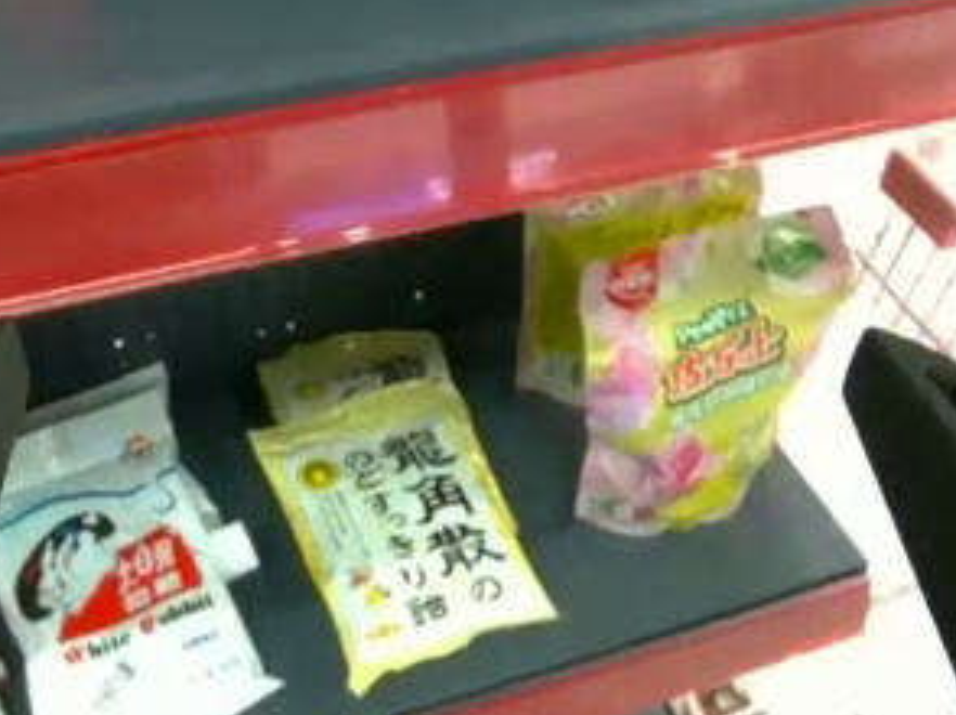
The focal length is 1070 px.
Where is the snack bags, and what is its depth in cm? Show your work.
Pixel: (398, 537)
Edges: (307, 564), (496, 486)
Size in the image = sqrt((496 - 307)^2 + (564 - 486)^2) = 204 px
Real size: about 13.0 cm
Depth = focal length * real size / size in the image = 1070 * 13.0 / 204 = 68.2 cm
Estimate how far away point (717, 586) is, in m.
0.657
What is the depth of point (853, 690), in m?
1.142
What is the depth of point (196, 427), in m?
0.727
